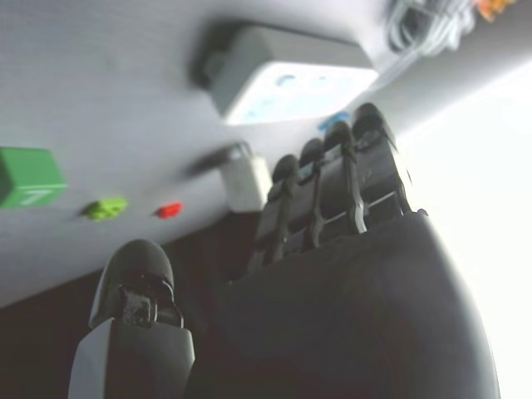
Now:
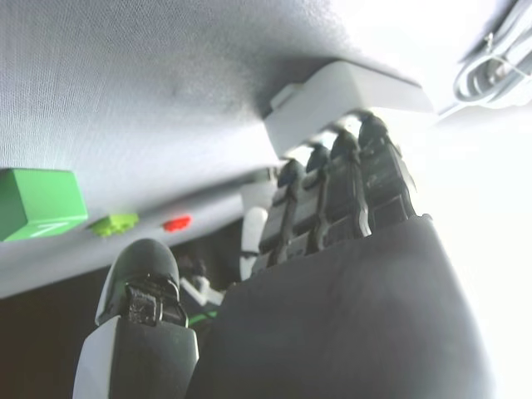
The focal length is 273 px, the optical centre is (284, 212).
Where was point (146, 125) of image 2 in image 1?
[99, 102]
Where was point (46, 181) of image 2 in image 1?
[28, 157]
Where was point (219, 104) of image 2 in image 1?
[157, 76]
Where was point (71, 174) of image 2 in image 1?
[48, 152]
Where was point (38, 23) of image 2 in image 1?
out of view
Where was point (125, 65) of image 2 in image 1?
[62, 47]
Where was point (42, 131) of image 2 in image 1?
[15, 112]
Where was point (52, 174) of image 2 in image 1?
[32, 152]
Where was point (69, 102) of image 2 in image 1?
[29, 84]
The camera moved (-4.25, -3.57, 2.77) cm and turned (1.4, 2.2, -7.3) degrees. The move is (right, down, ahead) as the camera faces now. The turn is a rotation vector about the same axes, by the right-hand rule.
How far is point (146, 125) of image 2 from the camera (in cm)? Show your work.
Same point in image 1: (99, 102)
Lens distortion: small
Corrected for the turn = (99, 102) rotated by (-1.4, -2.2, 7.3) degrees = (101, 83)
Disparity in x = 101 - 146 = -45 px
Pixels from centre = 101 - 284 = -183 px
Depth = (focal length · move right - pixels from centre · move ahead) / disparity = (273 · (-4.25) - (-183) · 2.77) / (-45) = (-1160.25 - (-506.91)) / (-45) = -653.34 / (-45) = 14.5 cm
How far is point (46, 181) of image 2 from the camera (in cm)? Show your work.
Same point in image 1: (28, 157)
Lens distortion: small
Corrected for the turn = (28, 157) rotated by (-1.4, -2.2, 7.3) degrees = (18, 128)
Disparity in y = 128 - 181 = -53 px
Pixels from centre = 128 - 212 = -84 px
Depth = (focal length · move down - pixels from centre · move ahead) / disparity = (273 · (-3.57) - (-84) · 2.77) / (-53) = (-974.61 - (-232.68)) / (-53) = -741.93 / (-53) = 14.0 cm
